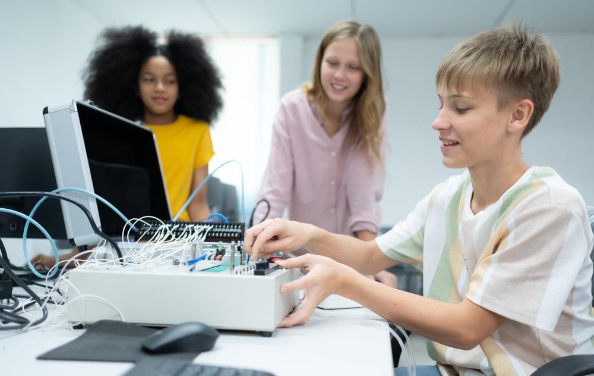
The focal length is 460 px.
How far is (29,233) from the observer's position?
3.93ft

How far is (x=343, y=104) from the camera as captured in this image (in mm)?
1825

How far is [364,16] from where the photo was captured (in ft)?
12.1

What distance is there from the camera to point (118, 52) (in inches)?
73.6

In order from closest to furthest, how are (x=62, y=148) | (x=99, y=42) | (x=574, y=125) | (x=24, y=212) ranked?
(x=62, y=148)
(x=24, y=212)
(x=99, y=42)
(x=574, y=125)

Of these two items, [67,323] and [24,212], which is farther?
[24,212]

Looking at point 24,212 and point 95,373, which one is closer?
point 95,373

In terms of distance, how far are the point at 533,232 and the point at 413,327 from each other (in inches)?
9.6

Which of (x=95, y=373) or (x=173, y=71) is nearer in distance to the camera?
(x=95, y=373)

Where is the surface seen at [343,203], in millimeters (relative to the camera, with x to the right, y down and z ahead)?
(185, 62, 1844)

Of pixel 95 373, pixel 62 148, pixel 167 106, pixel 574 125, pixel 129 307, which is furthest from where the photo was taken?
pixel 574 125

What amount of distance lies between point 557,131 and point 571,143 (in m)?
0.15

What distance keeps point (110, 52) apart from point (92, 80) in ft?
0.44

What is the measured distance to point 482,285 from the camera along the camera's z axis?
29.4 inches

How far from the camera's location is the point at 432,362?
2320 millimetres

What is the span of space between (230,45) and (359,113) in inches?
114

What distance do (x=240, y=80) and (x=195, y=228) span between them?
139 inches

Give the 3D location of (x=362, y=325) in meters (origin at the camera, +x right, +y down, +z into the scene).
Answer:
(0.10, 0.22, 0.75)

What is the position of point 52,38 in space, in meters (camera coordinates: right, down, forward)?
(-1.70, -1.03, 3.22)

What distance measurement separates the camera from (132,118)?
1806 millimetres

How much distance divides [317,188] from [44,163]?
966 mm

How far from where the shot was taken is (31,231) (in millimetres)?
1186

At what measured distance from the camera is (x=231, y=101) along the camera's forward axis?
4340 millimetres
